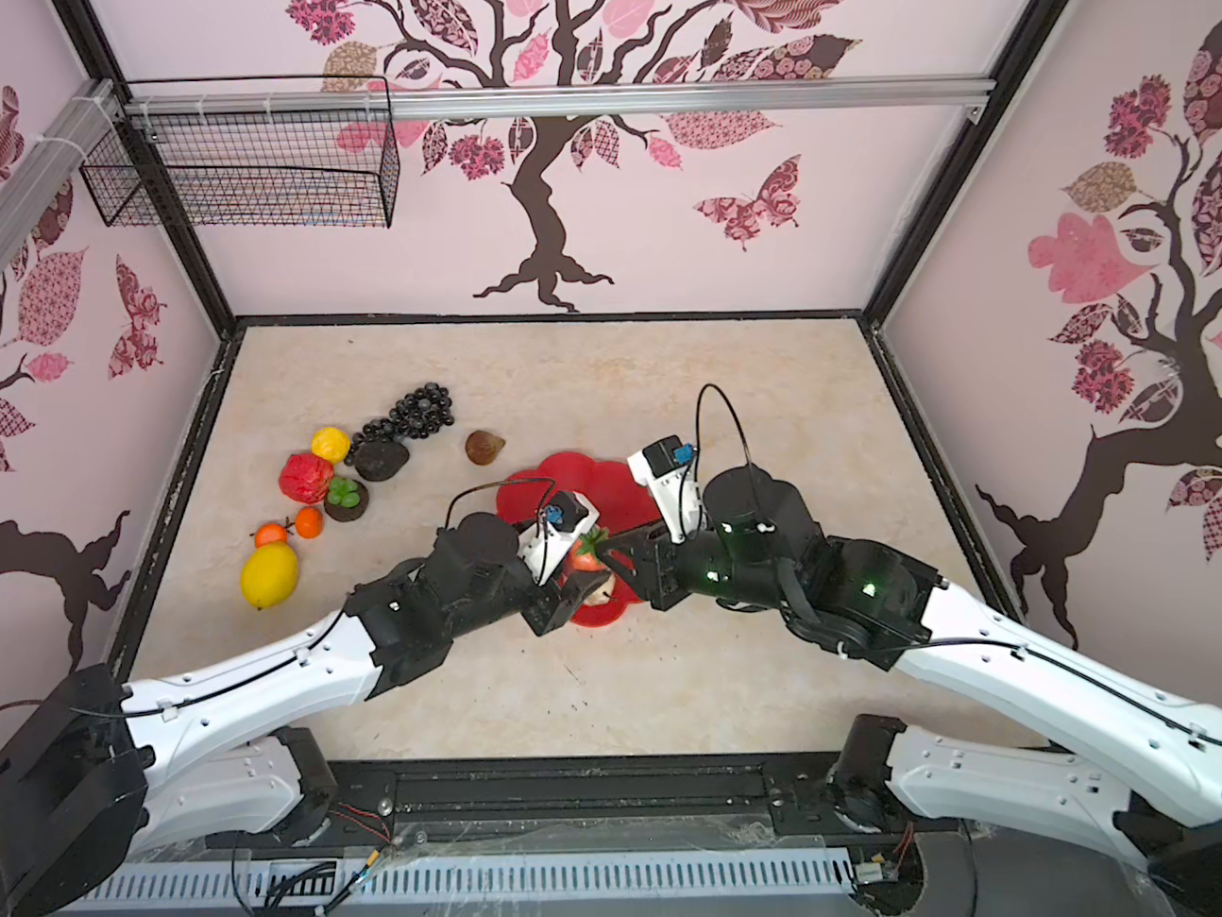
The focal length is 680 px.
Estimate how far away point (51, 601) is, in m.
0.827
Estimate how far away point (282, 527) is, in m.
0.962
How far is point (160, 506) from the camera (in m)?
1.049
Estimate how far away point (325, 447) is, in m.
1.009
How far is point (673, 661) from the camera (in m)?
0.860
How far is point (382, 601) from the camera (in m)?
0.592
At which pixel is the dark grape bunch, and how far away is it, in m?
(427, 411), 1.058 m
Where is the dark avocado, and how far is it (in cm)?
(378, 461), 98.5 cm
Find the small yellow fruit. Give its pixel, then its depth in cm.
(331, 443), 101.1 cm
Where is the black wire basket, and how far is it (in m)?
(157, 171), 1.002 m
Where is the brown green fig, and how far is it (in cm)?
(481, 447), 101.6 cm
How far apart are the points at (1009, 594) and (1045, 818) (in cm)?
51.7
